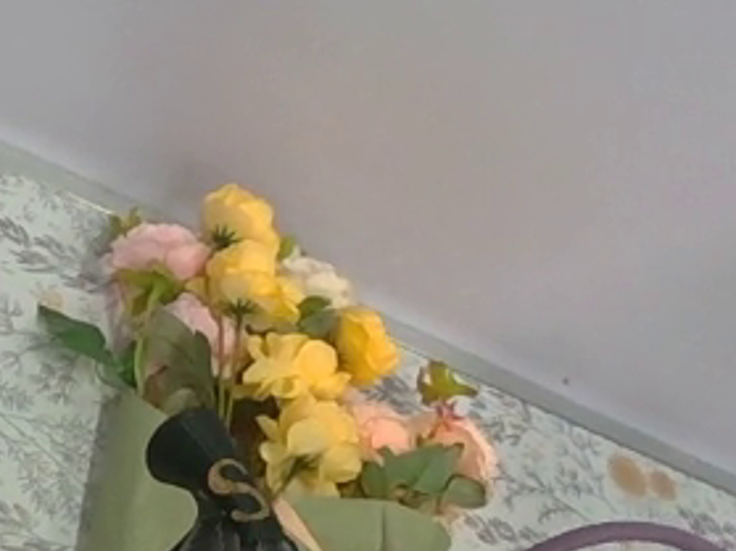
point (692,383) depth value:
96 centimeters
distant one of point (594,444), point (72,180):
point (594,444)
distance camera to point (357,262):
86 centimeters
